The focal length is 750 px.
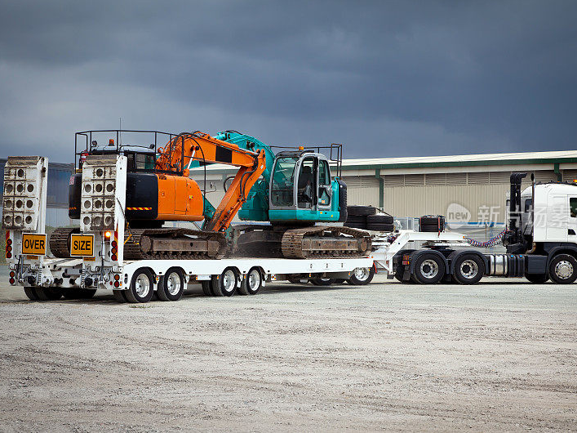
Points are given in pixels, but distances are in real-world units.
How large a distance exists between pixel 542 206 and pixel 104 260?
1717cm

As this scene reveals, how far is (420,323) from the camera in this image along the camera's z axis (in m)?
14.0

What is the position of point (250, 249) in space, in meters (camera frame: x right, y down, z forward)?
(-1.19, 1.02, 23.20)

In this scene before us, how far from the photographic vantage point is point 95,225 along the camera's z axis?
16.4 meters

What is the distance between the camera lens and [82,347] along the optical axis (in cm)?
1092

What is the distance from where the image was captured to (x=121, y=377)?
8.69 meters

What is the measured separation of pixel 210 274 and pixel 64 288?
364 centimetres

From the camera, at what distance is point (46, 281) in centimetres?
1716

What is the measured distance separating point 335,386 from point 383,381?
61 cm

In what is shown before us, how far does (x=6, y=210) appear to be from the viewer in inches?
688

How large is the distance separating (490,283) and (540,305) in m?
10.3

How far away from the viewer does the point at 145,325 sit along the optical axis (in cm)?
1326

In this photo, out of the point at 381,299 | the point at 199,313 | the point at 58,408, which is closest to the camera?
the point at 58,408

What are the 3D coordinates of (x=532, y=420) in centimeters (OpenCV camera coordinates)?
(227, 189, 692)

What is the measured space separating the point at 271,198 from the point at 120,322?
936 cm

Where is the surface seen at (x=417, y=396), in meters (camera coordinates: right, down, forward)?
(1.35, 1.89, 7.85)

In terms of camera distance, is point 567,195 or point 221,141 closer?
point 221,141

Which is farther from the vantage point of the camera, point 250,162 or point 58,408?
point 250,162

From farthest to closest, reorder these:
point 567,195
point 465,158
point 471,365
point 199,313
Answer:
point 465,158, point 567,195, point 199,313, point 471,365

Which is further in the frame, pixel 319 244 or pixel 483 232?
pixel 483 232

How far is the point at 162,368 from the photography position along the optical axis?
9.31m

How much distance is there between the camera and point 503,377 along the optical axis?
8881mm

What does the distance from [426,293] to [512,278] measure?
11.8m
